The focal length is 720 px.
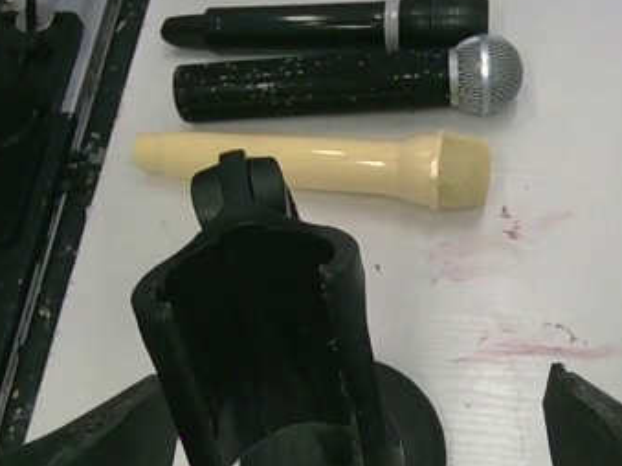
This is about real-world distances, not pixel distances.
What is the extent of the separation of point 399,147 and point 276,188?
308mm

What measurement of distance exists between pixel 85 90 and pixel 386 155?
25.3cm

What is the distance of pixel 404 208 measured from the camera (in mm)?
471

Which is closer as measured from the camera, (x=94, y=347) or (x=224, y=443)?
(x=224, y=443)

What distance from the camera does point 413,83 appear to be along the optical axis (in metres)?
0.48

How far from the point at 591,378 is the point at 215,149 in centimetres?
27.3

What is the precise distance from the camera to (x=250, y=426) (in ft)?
0.47

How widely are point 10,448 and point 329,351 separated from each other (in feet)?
1.21

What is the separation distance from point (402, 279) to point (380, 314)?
27 mm

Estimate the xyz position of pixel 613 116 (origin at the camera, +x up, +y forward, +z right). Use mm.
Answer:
(80, 480, 206)

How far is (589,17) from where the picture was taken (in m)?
0.52

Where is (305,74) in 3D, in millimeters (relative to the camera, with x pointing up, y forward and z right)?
(105, 494, -3)

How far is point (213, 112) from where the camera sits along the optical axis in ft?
1.67

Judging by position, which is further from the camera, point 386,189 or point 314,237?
point 386,189

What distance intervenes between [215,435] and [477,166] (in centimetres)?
34.2

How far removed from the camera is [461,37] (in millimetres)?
492

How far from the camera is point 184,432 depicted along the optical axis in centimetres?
11.6

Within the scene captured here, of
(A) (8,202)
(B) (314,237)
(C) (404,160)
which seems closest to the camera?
(B) (314,237)

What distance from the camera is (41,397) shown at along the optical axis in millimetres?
449

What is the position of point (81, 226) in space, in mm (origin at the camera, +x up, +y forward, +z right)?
(3, 511, -155)

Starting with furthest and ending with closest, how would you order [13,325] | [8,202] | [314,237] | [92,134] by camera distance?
1. [92,134]
2. [8,202]
3. [13,325]
4. [314,237]

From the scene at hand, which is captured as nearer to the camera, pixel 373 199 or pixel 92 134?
pixel 373 199

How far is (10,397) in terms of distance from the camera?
0.46 meters
